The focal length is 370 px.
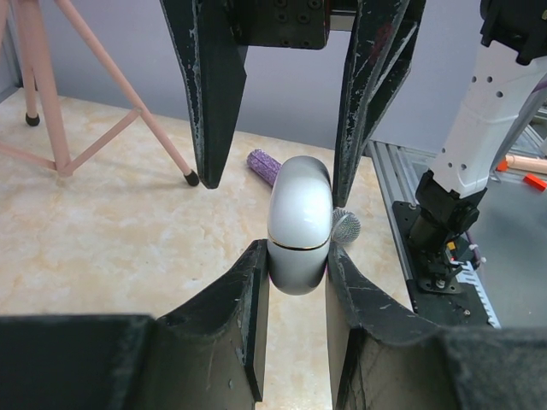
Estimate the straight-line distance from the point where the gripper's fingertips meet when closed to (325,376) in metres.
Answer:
0.323

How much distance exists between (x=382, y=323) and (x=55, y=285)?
1.518 feet

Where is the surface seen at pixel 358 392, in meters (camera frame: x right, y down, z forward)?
(0.014, 0.032, 0.061)

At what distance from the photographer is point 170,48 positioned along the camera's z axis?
0.710 m

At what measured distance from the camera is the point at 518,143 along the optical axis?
3.227ft

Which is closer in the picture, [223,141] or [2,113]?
[223,141]

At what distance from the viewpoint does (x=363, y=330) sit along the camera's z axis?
0.064 metres

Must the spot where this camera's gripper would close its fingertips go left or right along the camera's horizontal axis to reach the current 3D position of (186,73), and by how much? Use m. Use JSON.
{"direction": "left", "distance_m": 0.041}

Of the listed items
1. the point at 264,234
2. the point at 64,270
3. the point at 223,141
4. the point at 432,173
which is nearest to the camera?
the point at 223,141

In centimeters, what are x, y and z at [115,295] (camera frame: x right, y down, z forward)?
(-18.4, 10.6, 44.3)

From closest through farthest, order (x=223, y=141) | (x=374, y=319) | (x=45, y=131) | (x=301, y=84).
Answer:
1. (x=374, y=319)
2. (x=223, y=141)
3. (x=45, y=131)
4. (x=301, y=84)

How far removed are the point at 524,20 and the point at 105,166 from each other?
584mm

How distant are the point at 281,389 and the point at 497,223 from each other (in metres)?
0.548

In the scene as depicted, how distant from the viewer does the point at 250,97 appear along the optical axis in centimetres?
77.4

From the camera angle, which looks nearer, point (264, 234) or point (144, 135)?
point (264, 234)

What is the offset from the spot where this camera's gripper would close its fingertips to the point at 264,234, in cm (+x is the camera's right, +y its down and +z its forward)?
(-2.2, 2.5, 41.2)

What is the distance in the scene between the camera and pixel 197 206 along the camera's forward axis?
1.901 feet

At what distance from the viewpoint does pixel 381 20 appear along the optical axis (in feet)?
0.373

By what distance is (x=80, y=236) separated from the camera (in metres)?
0.497

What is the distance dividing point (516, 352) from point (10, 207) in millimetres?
604

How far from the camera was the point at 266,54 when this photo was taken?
712 mm

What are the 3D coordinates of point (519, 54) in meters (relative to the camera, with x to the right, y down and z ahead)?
(0.240, -0.147, 0.343)

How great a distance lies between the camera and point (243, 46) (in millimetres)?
174

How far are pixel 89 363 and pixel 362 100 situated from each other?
11.4 centimetres

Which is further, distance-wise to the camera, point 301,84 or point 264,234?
point 301,84

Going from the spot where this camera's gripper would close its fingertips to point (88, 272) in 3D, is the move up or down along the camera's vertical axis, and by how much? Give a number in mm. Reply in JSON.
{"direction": "down", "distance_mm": 62}

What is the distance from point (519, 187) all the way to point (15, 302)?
949mm
